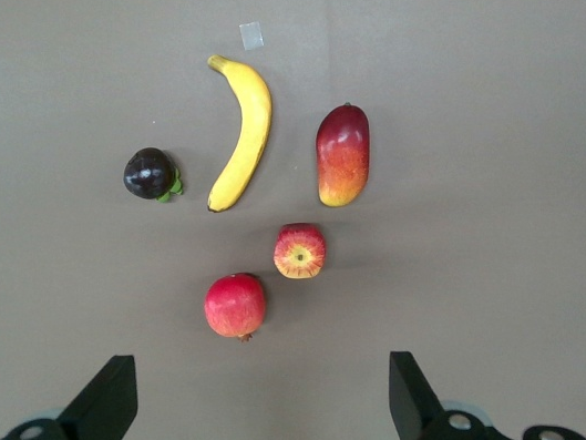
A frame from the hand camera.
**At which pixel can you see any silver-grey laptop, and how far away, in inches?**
not found

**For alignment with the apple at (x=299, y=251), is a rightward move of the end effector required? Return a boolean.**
true

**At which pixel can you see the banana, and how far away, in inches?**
(x=246, y=130), 20.2 in

